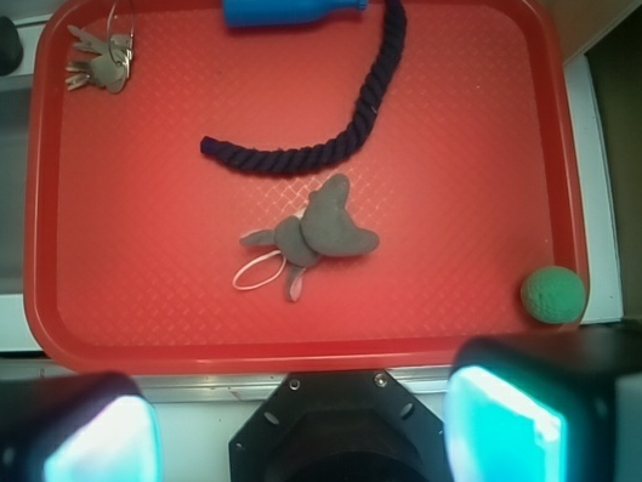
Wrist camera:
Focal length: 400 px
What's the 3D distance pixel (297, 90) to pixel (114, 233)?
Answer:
171 mm
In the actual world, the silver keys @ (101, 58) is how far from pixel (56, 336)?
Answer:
209 mm
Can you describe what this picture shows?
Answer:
A red tray seen from above holds a bunch of keys, a dark twisted rope, a grey soft toy, a green ball and part of a blue bottle-like object, with gripper parts along the bottom edge.
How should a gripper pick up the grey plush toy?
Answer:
Squeeze gently around its body.
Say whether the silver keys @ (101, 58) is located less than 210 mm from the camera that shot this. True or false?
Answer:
False
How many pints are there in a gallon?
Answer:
Eight pints.
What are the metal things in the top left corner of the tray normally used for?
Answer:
They are used for opening and closing locks.
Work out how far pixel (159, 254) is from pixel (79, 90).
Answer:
144 mm
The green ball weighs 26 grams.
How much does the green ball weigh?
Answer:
The green ball weighs 26 grams.
